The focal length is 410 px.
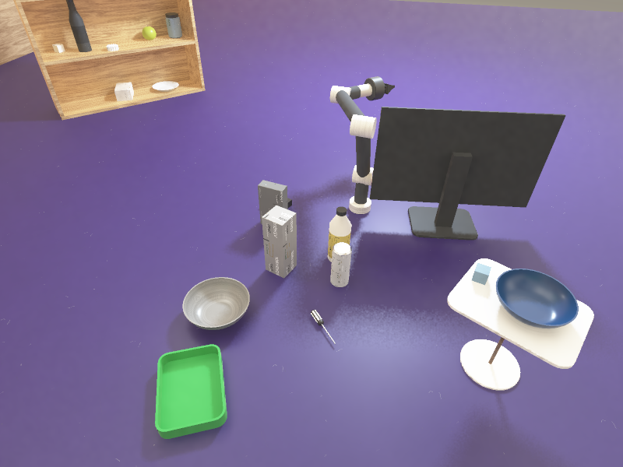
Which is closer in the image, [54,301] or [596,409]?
[596,409]

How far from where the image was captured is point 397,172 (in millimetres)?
1304

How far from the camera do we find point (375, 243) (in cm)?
133.8

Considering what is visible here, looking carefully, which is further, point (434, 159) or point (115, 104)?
point (115, 104)

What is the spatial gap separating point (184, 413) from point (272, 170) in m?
1.045

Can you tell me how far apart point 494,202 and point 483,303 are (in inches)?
23.89

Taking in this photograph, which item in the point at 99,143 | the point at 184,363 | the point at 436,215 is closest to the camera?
the point at 184,363

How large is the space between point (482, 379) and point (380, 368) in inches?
9.31

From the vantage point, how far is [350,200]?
4.809ft

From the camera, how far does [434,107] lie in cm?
223.9

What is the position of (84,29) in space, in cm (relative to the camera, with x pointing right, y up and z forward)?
(-108.9, 98.0, 195.0)

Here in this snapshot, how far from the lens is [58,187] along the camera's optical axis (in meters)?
1.560

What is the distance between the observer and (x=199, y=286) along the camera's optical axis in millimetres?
1118

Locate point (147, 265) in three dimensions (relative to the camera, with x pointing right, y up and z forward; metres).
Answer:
(-0.499, -0.098, 1.239)

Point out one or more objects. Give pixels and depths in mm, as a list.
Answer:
- can (340, 265): 1120 mm
- bottle (339, 230): 1177 mm
- box (279, 240): 1120 mm
- cube (481, 273): 885 mm

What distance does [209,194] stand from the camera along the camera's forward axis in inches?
60.62

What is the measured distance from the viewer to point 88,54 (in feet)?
6.436

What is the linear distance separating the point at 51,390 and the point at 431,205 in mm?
1278
